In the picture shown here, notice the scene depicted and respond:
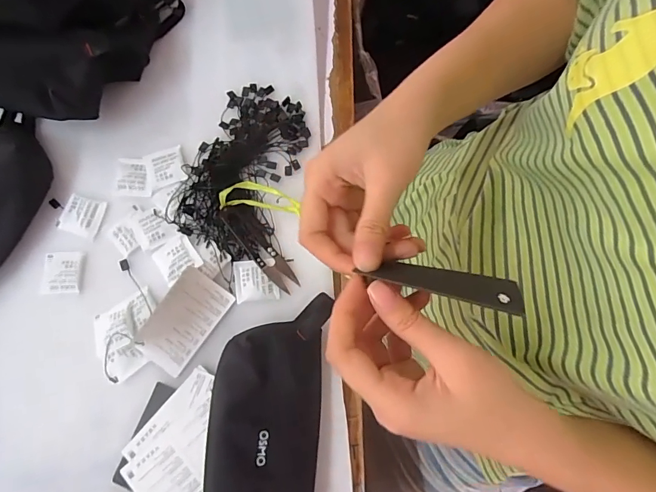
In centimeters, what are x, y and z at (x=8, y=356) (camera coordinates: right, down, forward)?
(-29.9, 10.4, 38.0)

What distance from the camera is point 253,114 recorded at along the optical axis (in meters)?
0.434

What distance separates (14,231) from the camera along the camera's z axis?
398 millimetres

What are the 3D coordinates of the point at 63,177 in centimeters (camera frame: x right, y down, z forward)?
(-26.8, -7.0, 41.3)

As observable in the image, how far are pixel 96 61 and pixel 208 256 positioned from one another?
8.17 inches

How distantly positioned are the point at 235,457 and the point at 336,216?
20.5 centimetres

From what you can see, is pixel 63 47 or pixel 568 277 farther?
pixel 63 47

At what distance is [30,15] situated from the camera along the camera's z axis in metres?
0.360

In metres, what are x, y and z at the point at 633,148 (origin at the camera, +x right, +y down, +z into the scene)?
(0.148, -0.047, 0.209)

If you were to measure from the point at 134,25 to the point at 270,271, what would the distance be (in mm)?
296

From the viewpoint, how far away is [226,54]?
0.449 m

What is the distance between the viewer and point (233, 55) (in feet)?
1.478

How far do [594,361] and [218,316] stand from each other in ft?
0.957

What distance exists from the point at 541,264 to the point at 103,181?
40.1 centimetres

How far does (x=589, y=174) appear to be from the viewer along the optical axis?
23.4 cm

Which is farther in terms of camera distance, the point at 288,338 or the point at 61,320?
the point at 61,320

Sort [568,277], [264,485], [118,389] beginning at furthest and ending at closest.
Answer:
[118,389] → [264,485] → [568,277]

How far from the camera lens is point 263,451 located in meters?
0.324

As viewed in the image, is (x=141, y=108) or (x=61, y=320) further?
(x=141, y=108)

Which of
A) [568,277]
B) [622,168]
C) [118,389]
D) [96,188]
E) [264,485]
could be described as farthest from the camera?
[96,188]

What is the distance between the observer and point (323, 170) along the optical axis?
0.248 meters

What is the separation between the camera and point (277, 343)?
13.58 inches

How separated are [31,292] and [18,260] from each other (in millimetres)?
35
